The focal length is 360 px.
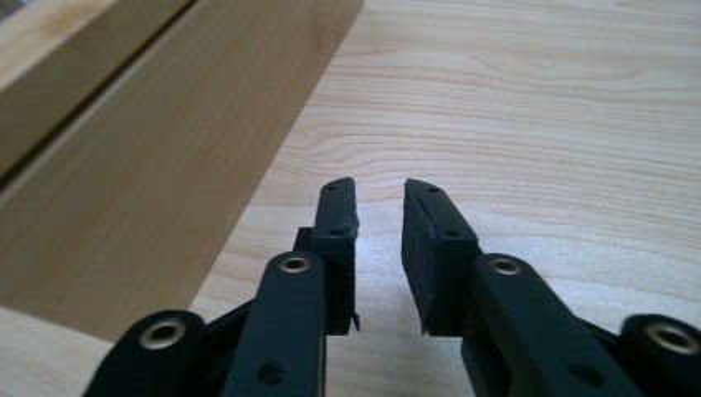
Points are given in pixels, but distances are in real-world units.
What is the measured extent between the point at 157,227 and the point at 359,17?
18.2 cm

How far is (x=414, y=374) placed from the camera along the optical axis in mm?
111

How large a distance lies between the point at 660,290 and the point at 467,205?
2.59 inches

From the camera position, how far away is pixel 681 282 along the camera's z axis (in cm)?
11.6

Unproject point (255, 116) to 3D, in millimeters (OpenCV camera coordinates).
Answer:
(-39, -34, 148)

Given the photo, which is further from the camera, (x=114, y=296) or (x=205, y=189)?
(x=205, y=189)

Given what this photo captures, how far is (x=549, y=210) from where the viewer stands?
13.6 cm

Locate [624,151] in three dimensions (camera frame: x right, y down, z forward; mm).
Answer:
(112, -19, 146)

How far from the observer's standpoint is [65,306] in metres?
0.088

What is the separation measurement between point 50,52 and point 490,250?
0.136 metres

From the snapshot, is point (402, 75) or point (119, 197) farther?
point (402, 75)

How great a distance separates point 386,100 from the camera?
0.596 feet

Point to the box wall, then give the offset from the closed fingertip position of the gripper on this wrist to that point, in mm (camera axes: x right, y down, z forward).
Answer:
[156, 156], offset (-66, -19, -7)

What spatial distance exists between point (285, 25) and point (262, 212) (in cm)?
8.1

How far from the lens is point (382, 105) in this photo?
0.590 ft

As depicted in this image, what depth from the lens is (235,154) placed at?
142 mm

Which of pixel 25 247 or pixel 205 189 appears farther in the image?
pixel 205 189

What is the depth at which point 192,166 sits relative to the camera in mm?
120
